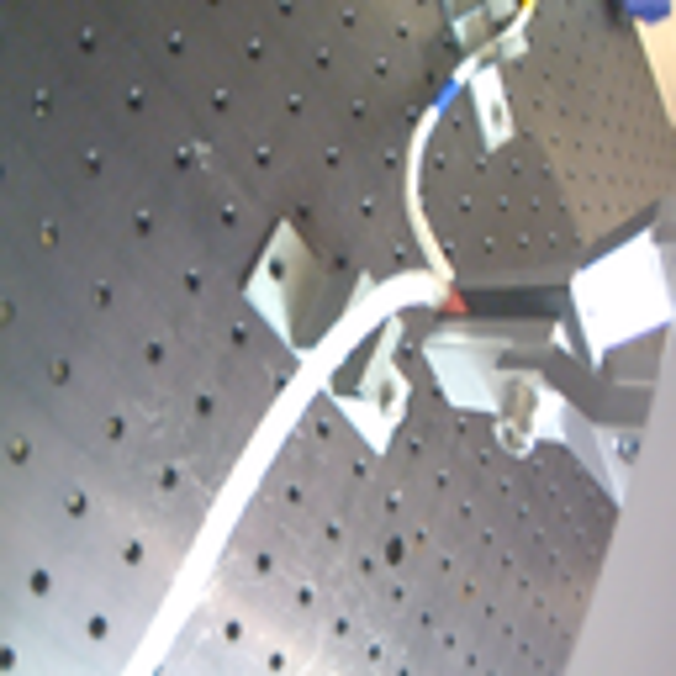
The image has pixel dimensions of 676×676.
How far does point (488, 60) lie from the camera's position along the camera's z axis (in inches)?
11.14

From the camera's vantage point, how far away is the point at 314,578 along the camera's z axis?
229 millimetres

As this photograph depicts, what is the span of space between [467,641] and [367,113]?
0.218m

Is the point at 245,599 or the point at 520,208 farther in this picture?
the point at 520,208

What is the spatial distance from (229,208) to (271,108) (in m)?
0.038

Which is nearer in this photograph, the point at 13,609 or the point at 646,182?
the point at 13,609

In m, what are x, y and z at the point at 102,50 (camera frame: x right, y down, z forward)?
(-0.083, -0.078, 0.180)

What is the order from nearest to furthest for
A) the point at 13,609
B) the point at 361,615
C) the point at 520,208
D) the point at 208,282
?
the point at 13,609, the point at 208,282, the point at 361,615, the point at 520,208

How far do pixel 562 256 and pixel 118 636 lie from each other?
31.3cm

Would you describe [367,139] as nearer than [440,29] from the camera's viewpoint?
Yes

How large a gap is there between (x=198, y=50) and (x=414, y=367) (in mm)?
147

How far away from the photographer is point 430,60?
279 millimetres

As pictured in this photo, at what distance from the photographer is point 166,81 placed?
0.638ft

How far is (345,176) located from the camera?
9.59 inches

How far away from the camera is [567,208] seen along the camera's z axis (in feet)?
1.174

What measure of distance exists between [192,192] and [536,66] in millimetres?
255

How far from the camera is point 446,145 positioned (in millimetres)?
283

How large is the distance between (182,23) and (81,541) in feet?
0.489

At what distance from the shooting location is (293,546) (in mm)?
223

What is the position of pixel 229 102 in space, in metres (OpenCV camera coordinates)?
(-0.041, -0.070, 0.210)

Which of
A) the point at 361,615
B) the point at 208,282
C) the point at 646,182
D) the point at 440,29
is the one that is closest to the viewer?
the point at 208,282

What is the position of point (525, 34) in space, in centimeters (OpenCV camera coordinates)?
(12.9, -15.2, 33.6)

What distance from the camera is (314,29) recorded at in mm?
235
